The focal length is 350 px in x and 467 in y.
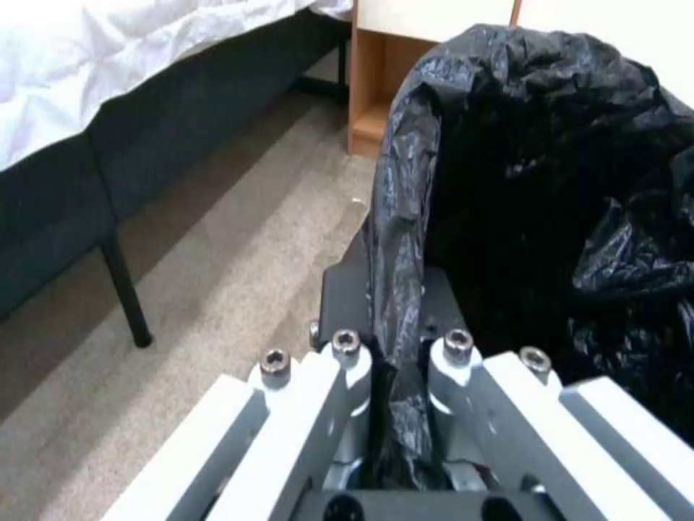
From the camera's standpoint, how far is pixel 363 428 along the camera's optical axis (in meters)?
0.094

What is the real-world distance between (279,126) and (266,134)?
0.065 metres

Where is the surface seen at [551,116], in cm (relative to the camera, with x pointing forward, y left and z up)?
(15.8, -9.2, 4.8)

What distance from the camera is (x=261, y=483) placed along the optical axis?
61 millimetres

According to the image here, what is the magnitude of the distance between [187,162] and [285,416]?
612 mm

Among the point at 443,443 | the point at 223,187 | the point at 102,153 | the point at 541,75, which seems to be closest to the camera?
the point at 443,443

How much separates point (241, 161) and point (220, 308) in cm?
46.2

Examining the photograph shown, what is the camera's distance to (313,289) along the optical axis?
0.722 m

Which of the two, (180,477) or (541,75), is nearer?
(180,477)

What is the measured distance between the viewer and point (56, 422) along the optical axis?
0.518m

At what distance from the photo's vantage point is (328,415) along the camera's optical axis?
79mm

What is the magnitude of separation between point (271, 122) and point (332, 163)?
0.298m

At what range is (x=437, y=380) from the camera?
0.294 ft

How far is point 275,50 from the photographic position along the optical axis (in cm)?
78.8

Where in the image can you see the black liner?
(520, 181)

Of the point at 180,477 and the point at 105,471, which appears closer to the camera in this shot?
the point at 180,477

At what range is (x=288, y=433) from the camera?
0.229ft

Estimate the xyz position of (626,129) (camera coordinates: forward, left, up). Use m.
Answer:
(0.161, -0.129, 0.045)
